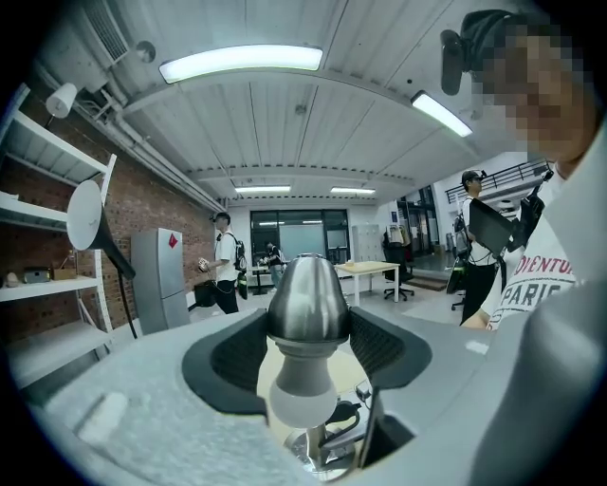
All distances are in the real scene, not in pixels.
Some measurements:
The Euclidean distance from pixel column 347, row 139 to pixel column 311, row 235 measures 3.08 m.
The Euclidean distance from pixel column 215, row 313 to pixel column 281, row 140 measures 3.13 m.
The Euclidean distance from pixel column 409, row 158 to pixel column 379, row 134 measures 1.06 m.
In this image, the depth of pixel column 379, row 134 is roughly 1.68 m.
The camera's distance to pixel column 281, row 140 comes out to 1.87 m.
